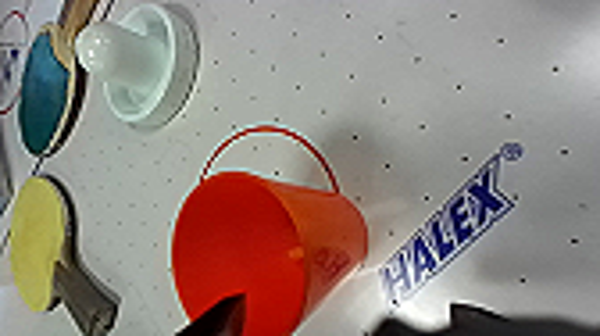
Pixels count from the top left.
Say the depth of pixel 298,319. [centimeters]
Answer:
Around 11.7 centimeters.
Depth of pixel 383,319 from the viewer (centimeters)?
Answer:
That's 17.2 centimeters.
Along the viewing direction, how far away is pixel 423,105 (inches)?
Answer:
Estimated at 6.6 inches.
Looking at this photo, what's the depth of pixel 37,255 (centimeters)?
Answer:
38.9 centimeters.
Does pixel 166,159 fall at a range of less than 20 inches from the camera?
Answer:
Yes.
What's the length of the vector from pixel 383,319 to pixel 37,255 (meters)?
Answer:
0.422 meters or so.
